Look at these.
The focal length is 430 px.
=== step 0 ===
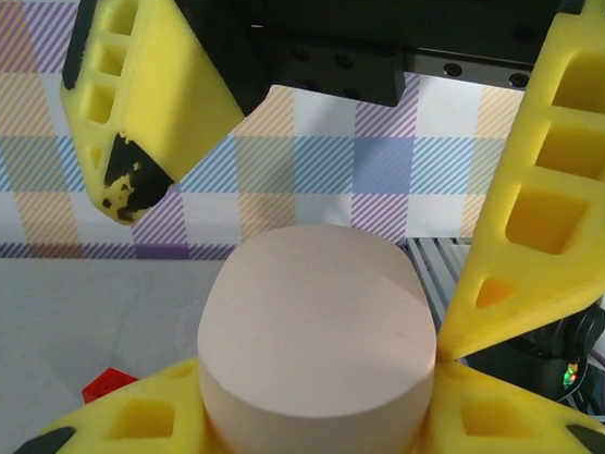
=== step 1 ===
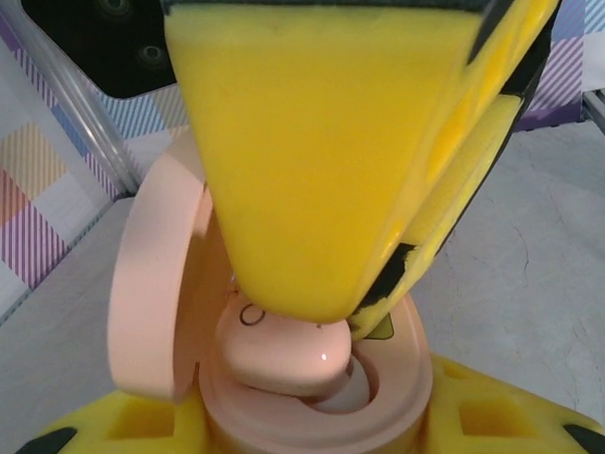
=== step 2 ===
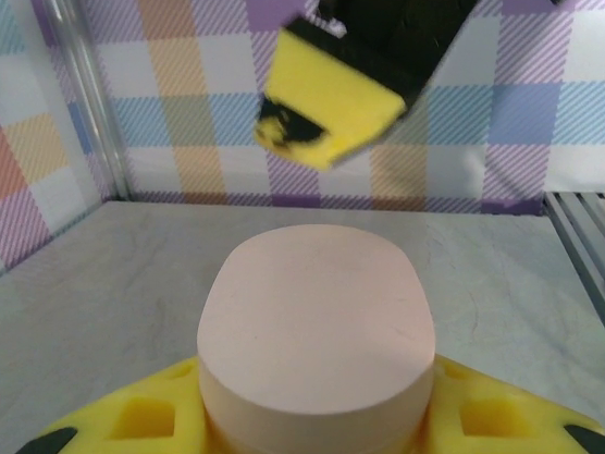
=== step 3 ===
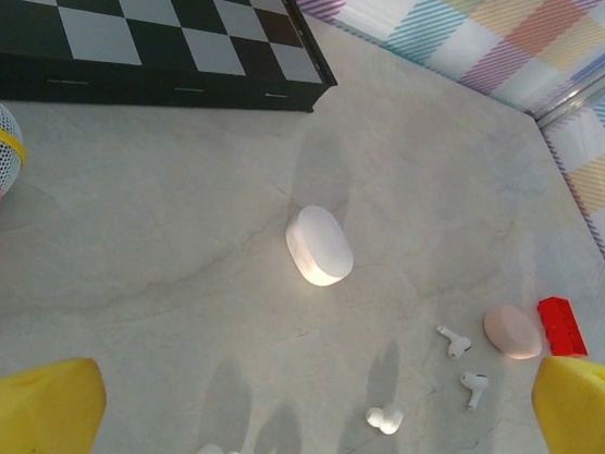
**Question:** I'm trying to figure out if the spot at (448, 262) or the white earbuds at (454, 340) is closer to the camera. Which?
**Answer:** white earbuds at (454, 340)

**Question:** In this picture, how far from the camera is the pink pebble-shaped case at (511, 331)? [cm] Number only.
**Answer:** 39.1

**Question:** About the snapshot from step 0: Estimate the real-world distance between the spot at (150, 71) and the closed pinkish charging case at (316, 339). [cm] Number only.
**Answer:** 8.5

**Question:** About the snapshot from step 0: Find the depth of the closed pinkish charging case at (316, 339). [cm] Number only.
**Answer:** 6.8

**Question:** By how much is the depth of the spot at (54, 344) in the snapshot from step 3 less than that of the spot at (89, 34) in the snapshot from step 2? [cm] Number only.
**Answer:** 47.7

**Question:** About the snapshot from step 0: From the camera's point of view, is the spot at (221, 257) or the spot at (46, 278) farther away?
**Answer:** spot at (221, 257)

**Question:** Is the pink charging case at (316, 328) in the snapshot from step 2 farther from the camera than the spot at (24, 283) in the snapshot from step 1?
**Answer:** no

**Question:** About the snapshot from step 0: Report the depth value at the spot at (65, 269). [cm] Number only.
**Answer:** 60.4

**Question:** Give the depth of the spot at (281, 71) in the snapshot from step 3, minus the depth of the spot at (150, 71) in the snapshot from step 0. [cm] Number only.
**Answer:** 23.8

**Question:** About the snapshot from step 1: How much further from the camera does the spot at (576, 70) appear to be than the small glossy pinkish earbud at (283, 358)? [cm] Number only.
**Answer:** 47.0

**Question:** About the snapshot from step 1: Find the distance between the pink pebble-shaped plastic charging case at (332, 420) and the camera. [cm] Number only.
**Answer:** 5.9

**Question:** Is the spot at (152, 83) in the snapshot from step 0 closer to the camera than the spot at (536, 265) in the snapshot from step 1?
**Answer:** yes

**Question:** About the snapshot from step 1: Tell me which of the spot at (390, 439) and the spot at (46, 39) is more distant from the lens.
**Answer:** spot at (46, 39)

